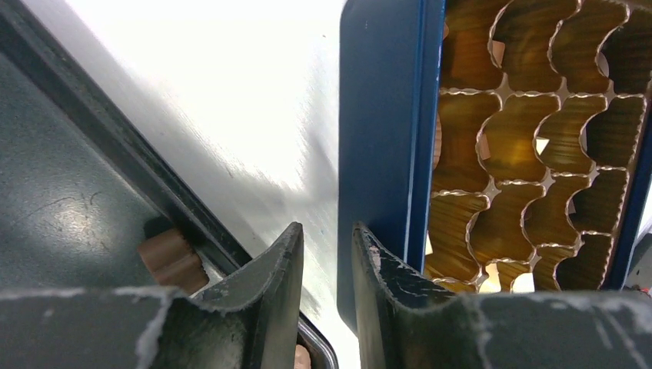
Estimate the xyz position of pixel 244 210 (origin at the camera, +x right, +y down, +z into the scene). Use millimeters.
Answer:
(-37, 11, 144)

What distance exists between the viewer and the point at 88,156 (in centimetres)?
11.3

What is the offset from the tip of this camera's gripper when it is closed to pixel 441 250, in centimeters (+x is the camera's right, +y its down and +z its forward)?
(5.7, 1.3, 1.5)

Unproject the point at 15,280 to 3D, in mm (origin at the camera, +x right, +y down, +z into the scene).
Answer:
(-107, 32, 112)

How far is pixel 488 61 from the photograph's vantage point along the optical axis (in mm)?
143

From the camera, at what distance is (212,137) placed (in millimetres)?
131

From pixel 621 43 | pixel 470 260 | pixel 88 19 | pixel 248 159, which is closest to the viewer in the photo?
pixel 88 19

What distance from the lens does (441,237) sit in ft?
0.534

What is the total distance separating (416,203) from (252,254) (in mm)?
78

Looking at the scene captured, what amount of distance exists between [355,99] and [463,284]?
102 millimetres

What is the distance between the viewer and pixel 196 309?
0.040 metres

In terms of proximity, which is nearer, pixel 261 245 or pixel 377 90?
pixel 377 90

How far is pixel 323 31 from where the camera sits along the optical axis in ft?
0.465

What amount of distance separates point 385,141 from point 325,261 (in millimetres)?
75

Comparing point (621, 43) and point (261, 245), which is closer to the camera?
point (261, 245)

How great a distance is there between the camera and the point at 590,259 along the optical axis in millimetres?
208

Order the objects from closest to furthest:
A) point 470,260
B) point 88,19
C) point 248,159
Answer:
1. point 88,19
2. point 248,159
3. point 470,260

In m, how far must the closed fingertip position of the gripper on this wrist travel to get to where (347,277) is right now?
0.030

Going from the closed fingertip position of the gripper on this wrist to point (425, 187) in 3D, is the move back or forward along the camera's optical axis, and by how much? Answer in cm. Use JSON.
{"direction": "back", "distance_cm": 3.5}

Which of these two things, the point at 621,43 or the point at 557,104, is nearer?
the point at 557,104

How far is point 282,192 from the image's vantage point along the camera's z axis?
0.493ft

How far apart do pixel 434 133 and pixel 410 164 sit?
13 millimetres

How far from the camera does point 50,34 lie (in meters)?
0.102

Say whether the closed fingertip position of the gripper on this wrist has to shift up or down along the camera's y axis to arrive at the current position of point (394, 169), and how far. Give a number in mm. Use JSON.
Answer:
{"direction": "up", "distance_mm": 25}

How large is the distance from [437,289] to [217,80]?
10.6cm

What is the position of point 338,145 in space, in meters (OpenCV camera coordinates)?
(0.003, -0.019, 0.157)
